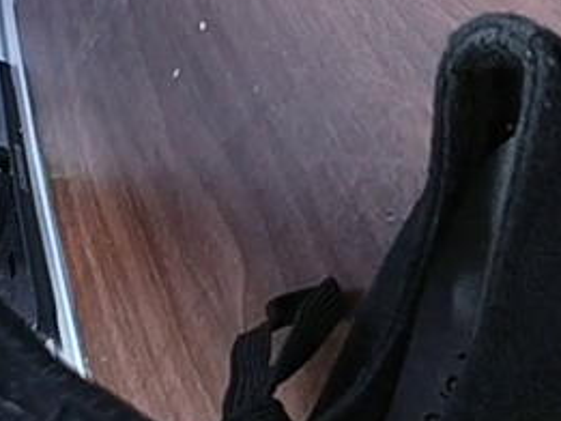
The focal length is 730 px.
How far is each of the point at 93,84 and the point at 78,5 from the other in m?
0.066

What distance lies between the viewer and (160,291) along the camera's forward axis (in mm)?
272

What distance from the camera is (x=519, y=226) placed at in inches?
4.13

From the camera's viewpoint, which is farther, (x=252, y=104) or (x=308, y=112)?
(x=252, y=104)

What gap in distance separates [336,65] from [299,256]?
0.063 metres

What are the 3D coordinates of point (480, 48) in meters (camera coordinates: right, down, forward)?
(0.031, -0.025, 0.109)

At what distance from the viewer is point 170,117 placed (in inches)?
11.49

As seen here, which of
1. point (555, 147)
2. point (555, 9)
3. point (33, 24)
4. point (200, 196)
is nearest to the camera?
point (555, 147)

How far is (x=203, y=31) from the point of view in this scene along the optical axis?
28.8 cm

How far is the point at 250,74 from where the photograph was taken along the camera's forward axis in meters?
0.262

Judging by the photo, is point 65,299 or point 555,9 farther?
point 65,299

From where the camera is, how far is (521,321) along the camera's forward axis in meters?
0.108

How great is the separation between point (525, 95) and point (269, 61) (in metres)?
0.160

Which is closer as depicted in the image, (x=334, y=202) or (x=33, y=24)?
(x=334, y=202)

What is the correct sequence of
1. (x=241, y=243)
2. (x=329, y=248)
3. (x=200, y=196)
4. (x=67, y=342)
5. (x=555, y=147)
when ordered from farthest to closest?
(x=67, y=342) > (x=200, y=196) > (x=241, y=243) > (x=329, y=248) > (x=555, y=147)

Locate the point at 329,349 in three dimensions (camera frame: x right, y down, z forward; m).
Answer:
(0.014, 0.040, 0.208)

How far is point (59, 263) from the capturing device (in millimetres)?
333

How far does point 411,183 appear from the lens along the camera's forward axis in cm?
20.1

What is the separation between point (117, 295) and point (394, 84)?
14.6cm

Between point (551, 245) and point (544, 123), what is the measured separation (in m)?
0.019

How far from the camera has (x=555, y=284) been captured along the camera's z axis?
0.108 m

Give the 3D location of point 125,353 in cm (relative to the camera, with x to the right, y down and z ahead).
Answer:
(-6.1, 5.6, 27.9)

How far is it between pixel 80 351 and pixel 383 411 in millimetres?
207
